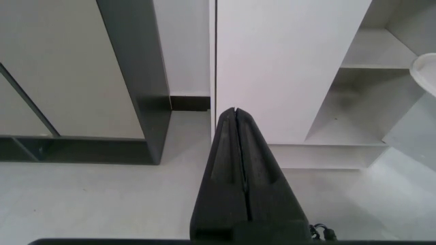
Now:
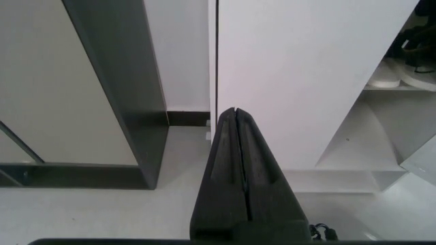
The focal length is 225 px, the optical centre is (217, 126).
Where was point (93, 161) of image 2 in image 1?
[104, 135]
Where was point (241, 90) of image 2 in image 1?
[236, 62]
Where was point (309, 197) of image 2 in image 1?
[301, 173]
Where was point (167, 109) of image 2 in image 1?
[170, 94]
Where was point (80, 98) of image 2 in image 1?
[97, 70]
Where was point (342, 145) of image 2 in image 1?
[330, 124]
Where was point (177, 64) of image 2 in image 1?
[180, 50]
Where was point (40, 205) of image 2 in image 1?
[54, 179]
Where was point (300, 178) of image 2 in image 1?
[292, 156]
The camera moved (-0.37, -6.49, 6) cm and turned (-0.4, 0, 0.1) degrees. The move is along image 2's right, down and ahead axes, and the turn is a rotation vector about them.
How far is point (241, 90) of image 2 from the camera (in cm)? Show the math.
Match in image 1: (236, 62)
Lens distortion: small
Without the rotation = (236, 62) rotated by (0.4, 0, -0.1) degrees = (236, 60)
Disparity in y = 60 - 90 = -30 px
Pixels from centre = 60 - 126 = -66 px
Depth = (focal length * move down - pixels from centre * move ahead) / disparity = (225 * (-6.49) - (-66) * 6) / (-30) = (-1460.25 - (-396)) / (-30) = -1064.25 / (-30) = 35.5 cm
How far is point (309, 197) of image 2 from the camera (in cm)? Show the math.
Match in image 1: (301, 173)
Lens distortion: small
Without the rotation = (301, 173) rotated by (0.4, 0, -0.1) degrees = (301, 171)
Disparity in y = 171 - 197 = -26 px
Pixels from centre = 171 - 126 = 45 px
Depth = (focal length * move down - pixels from centre * move ahead) / disparity = (225 * (-6.49) - 45 * 6) / (-26) = (-1460.25 - 270) / (-26) = -1730.25 / (-26) = 66.5 cm
